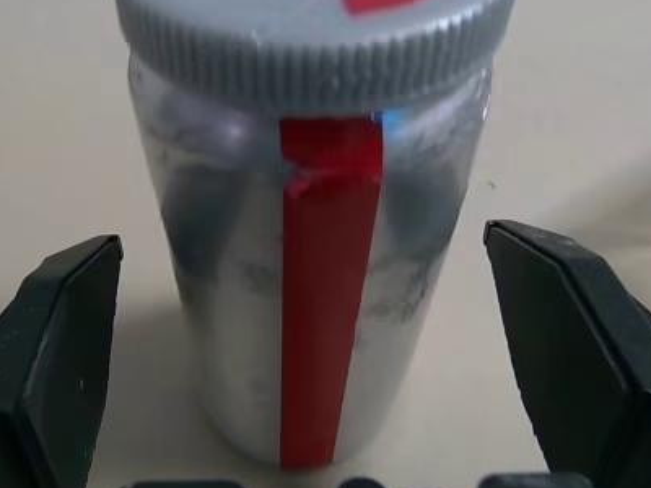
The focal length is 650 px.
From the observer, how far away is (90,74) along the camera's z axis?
25.4 centimetres

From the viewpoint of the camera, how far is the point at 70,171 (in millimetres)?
218

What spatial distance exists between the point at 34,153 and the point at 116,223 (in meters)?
0.049

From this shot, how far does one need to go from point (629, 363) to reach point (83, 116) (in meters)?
0.212

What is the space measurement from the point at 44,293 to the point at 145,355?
0.274ft

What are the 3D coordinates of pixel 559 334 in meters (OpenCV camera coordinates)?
(0.035, 0.013, 0.100)

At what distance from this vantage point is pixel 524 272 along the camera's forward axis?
0.111m

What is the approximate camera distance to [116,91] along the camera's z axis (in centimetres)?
24.8

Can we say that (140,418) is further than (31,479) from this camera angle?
Yes

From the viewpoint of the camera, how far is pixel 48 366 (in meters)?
0.083

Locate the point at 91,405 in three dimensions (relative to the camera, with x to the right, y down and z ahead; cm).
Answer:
(-3.8, 2.6, 10.1)

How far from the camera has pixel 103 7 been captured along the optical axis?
28.6 cm

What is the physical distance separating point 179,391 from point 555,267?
0.341 feet

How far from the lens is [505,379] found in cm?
17.1

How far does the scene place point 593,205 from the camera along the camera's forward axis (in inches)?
8.18

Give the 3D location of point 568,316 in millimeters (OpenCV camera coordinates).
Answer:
(35, 10, 96)

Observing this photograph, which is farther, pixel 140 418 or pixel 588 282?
pixel 140 418

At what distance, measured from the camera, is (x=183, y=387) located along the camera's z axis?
6.59 inches

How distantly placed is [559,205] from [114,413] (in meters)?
0.146

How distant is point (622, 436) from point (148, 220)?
15.7 cm
